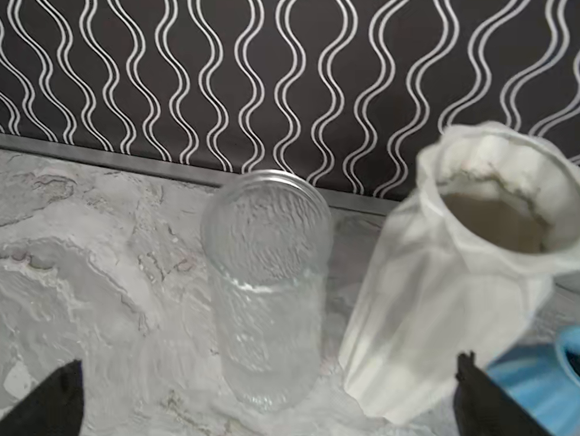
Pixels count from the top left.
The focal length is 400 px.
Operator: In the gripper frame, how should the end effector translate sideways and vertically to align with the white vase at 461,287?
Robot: Shift 8 cm right and 3 cm down.
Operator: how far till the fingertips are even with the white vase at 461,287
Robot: 7 cm from the fingertips.
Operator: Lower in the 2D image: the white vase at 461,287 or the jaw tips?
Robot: The jaw tips are lower in the 2D image.
